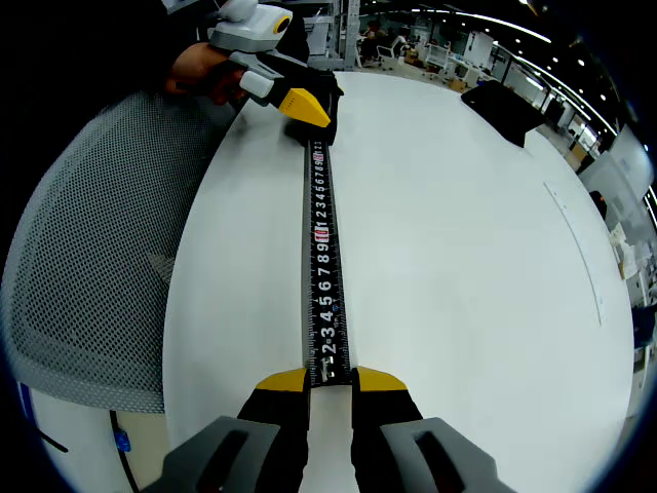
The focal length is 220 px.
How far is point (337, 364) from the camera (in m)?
0.111
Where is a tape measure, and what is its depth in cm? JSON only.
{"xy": [326, 341], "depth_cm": 11.8}
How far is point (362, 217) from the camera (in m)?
0.179
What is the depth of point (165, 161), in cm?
19.0
